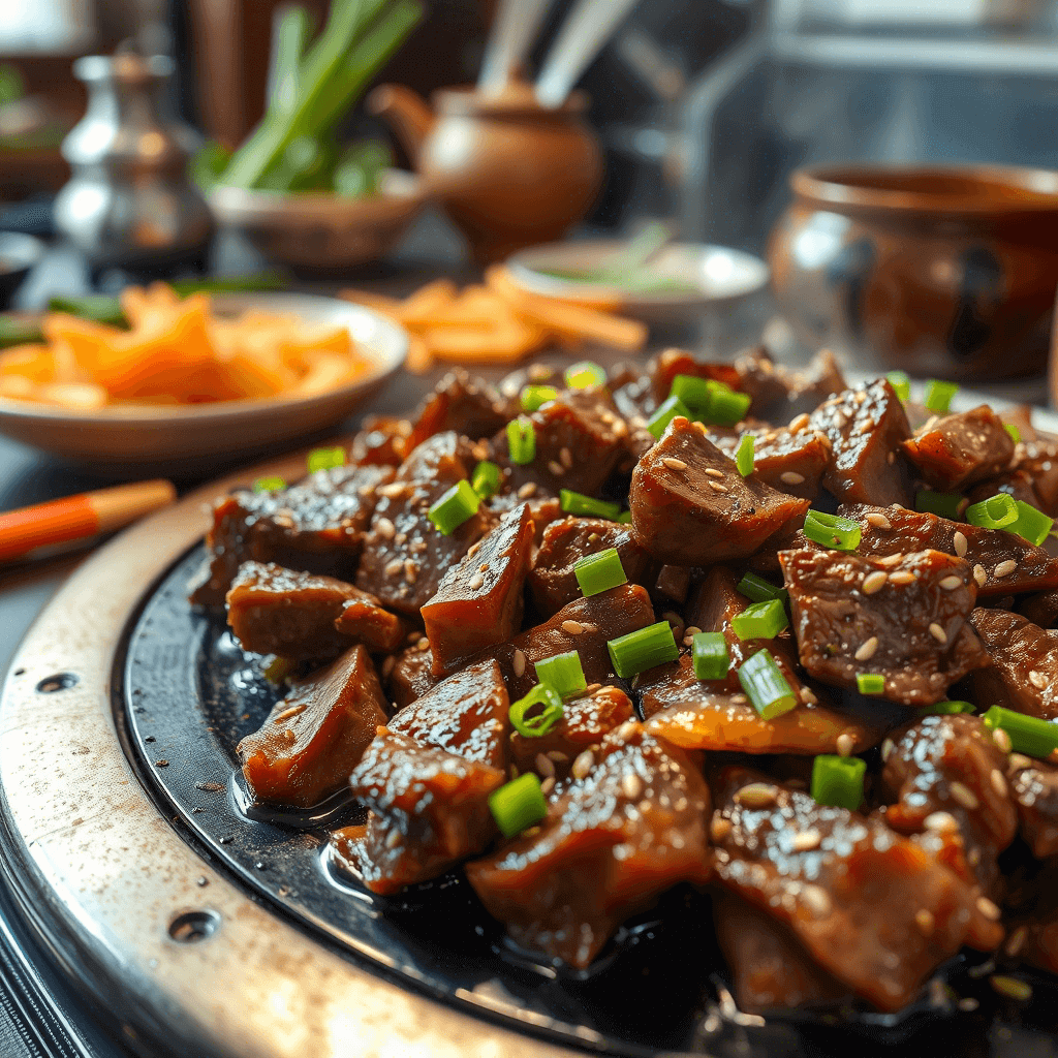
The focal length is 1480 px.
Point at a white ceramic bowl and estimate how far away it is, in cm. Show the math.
Location: (670, 262)
Edges: (509, 269), (767, 281)
Span in the image = √((767 − 509)² + (281 − 269)²) = 258 px
Physical span ≈ 15.1 cm
Distance from the camera = focal length × physical span / span in the image = 1480 × 15.1 / 258 = 86.6 cm
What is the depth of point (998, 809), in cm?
46.2
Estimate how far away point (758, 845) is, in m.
0.463
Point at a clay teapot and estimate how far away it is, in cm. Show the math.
Location: (498, 162)
Edges: (367, 100), (589, 205)
Span in the image = √((589 − 367)² + (205 − 100)²) = 246 px
Physical span ≈ 15.5 cm
Distance from the camera = focal length × physical span / span in the image = 1480 × 15.5 / 246 = 93.3 cm
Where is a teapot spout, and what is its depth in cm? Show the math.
Location: (403, 116)
Edges: (379, 85), (423, 143)
Span in the image = √((423 − 379)² + (143 − 85)²) = 73 px
Physical span ≈ 4.7 cm
Distance from the camera = focal length × physical span / span in the image = 1480 × 4.7 / 73 = 95.3 cm
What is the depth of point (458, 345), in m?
0.789
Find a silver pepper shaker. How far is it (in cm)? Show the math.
Location: (131, 172)
Edges: (117, 55), (146, 273)
Span in the image = √((146 − 117)² + (273 − 55)²) = 220 px
Physical span ≈ 13.1 cm
Distance from the camera = focal length × physical span / span in the image = 1480 × 13.1 / 220 = 88.1 cm
